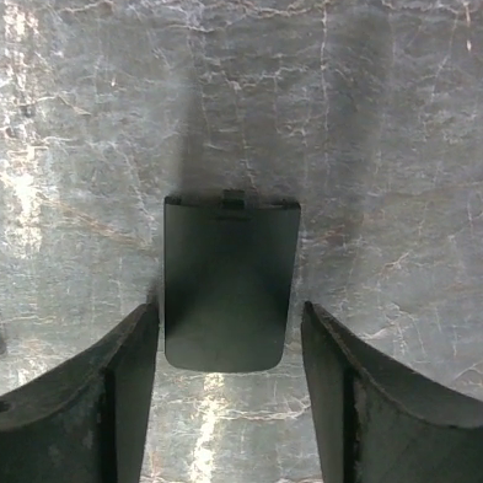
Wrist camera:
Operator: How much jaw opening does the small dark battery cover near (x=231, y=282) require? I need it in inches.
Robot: My estimate is 1.5 inches.
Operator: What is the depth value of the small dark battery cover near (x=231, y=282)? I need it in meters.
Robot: 0.140 meters from the camera.
